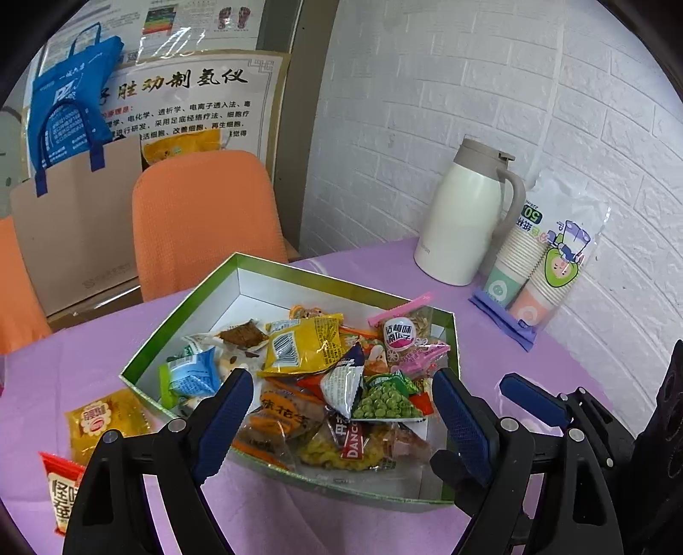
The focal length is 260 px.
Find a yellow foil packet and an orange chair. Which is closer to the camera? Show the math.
Yellow foil packet: pixel (305, 346), depth ≈ 23.0 cm
Orange chair: pixel (201, 222), depth ≈ 51.2 cm
Depths: 23.0 < 51.2
Closer to the camera: yellow foil packet
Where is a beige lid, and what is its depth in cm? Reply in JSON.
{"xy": [482, 158], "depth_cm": 32.1}
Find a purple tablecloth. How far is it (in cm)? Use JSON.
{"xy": [384, 265], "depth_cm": 46.5}
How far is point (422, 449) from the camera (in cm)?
18.5
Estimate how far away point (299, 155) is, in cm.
88.2
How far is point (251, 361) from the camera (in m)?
0.214
